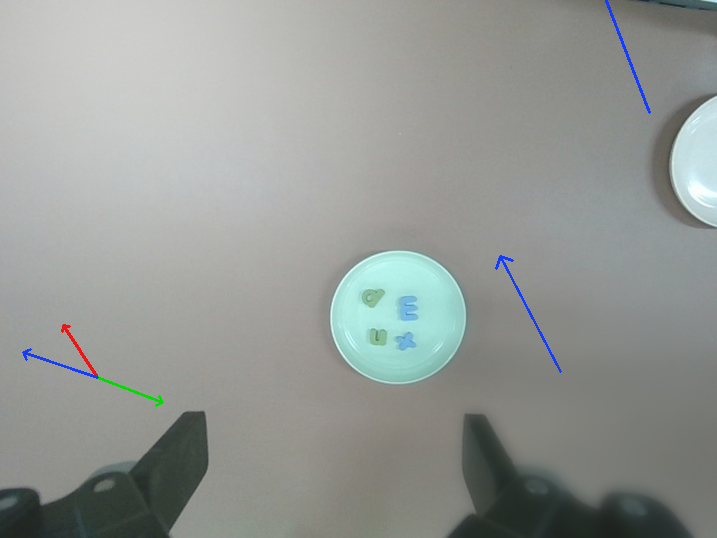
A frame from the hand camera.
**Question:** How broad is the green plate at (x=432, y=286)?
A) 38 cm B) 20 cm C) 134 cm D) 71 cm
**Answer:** B) 20 cm

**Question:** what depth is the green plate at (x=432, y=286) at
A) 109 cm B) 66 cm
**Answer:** B) 66 cm

